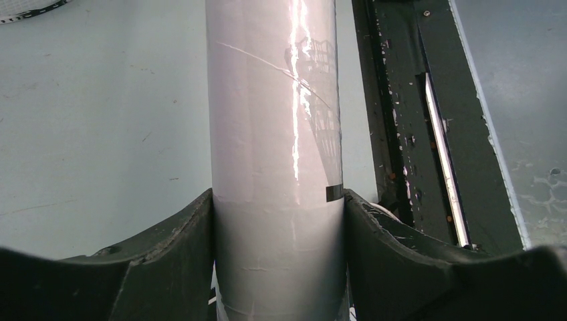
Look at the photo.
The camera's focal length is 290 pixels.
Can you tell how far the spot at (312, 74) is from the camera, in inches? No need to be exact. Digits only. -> 4
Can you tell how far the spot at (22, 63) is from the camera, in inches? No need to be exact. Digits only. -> 15
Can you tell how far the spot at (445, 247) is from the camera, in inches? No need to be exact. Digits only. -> 3
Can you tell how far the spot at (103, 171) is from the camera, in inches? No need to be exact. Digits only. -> 13
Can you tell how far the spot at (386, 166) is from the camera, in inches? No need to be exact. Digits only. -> 14
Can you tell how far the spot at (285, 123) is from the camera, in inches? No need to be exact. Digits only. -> 4
